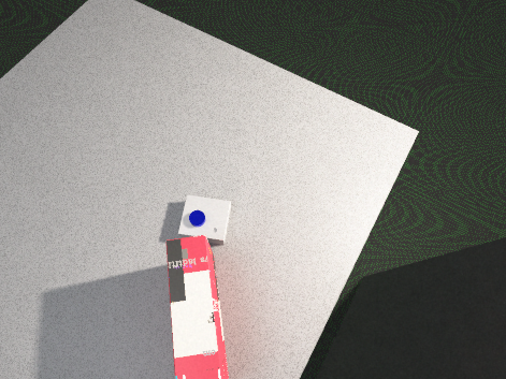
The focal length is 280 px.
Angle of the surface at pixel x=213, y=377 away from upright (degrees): 90 deg
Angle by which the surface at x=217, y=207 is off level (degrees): 0 deg
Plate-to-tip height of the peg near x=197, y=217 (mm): 8 millimeters
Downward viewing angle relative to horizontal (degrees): 66 deg
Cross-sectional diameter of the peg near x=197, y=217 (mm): 23 millimeters
